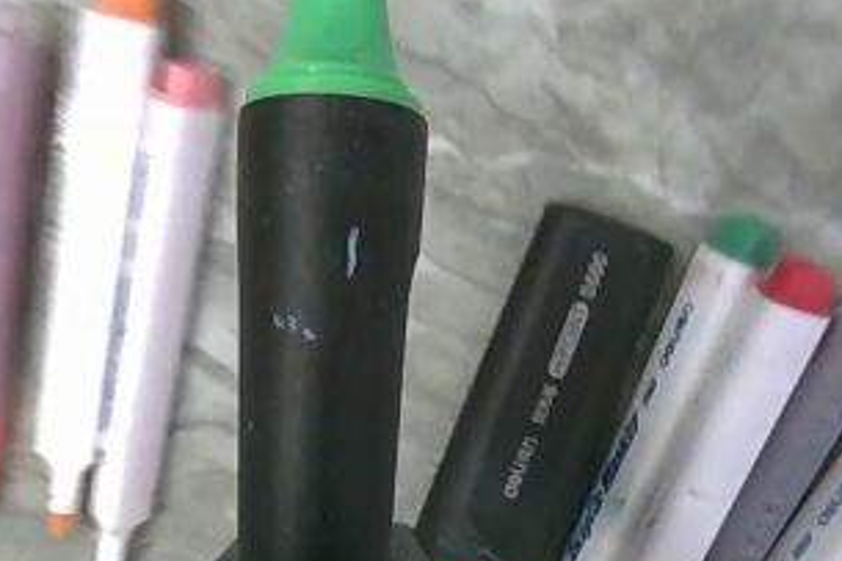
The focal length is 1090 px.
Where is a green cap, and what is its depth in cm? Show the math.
Position in the image: (746, 239)
Endpoints: (715, 226), (776, 250)
Apparent span = √((776 − 715)² + (250 − 226)²) = 66 px
True span ≈ 1.1 cm
Depth = focal length × true span ÷ apparent span = 1090 × 1.1 ÷ 66 = 18.2 cm
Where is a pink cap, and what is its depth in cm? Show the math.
Position in the image: (183, 84)
Endpoints: (157, 78), (224, 92)
Apparent span = √((224 − 157)² + (92 − 78)²) = 68 px
True span ≈ 1.2 cm
Depth = focal length × true span ÷ apparent span = 1090 × 1.2 ÷ 68 = 19.2 cm
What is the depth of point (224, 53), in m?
0.199
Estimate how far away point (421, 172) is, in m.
0.093
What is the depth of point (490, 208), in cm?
20.0
